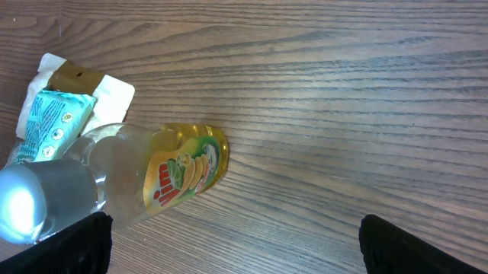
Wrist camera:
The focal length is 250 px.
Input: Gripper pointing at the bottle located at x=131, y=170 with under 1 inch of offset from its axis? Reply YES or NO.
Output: NO
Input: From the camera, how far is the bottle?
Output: 5.0 inches
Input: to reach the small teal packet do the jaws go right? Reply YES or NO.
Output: NO
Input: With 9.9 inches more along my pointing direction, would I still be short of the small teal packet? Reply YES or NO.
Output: NO
